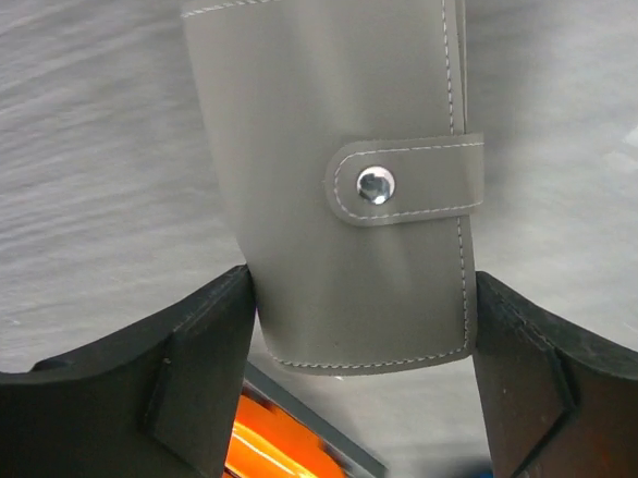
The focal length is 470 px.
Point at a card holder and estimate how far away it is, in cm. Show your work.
Location: (327, 58)
Opposite edges: (222, 195), (482, 156)
Size in pixels = sqrt((482 - 222)^2 + (195 - 156)^2) = 263 px
True size ≈ 6.7 cm
Distance from the camera = focal length * true size / size in pixels = 470 * 6.7 / 263 = 12.0 cm
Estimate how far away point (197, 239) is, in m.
0.191
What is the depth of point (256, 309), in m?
0.143
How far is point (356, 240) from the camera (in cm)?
12.1
